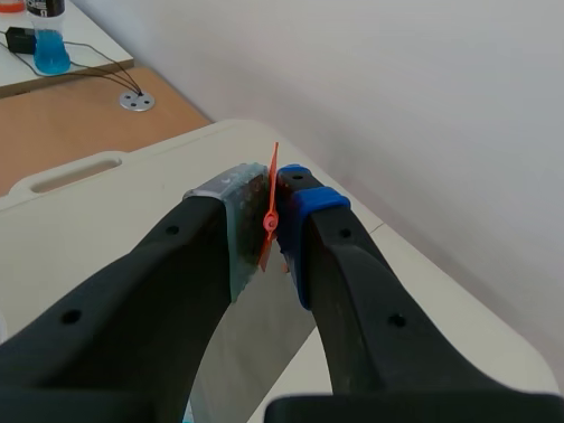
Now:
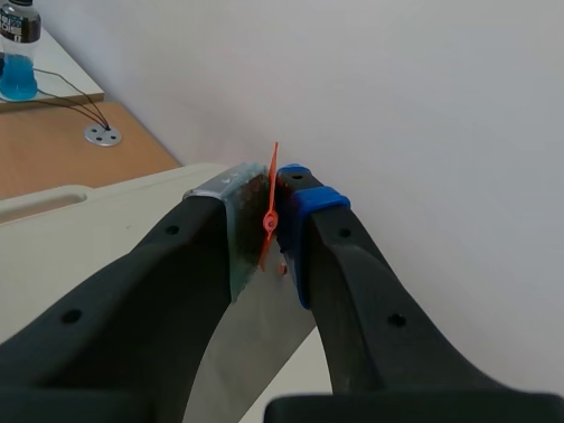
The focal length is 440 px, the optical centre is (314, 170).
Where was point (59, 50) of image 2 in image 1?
[87, 21]
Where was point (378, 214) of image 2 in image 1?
[411, 156]
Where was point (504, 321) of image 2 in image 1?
[545, 255]
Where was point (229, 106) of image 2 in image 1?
[254, 60]
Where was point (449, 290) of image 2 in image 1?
[487, 227]
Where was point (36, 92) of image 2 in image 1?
[69, 64]
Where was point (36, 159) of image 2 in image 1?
[77, 129]
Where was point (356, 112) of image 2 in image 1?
[380, 53]
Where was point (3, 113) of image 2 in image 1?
[43, 88]
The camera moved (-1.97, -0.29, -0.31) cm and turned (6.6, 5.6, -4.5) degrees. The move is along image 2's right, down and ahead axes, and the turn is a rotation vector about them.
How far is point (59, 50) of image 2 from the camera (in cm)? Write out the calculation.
Match in image 1: (87, 21)
Lens distortion: small
With the camera's turn undone = (87, 21) rotated by (-6.6, -5.6, 4.5) degrees = (50, 50)
Parallax in x = 50 - 59 = -9 px, too small to triangulate
Estimated depth ~ 109.3 cm
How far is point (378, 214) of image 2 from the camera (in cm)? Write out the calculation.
Match in image 1: (411, 156)
Lens distortion: small
With the camera's turn undone = (411, 156) rotated by (-6.6, -5.6, 4.5) degrees = (366, 212)
Parallax in x = 366 - 378 = -12 px
Pixels from centre = 366 - 314 = 52 px
Depth = (focal length * move right - pixels from centre * move ahead) / parallax = (440 * (-1.97) - 52 * (-0.31)) / (-12) = (-866.8 - (-16.12)) / (-12) = -850.68 / (-12) = 70.9 cm
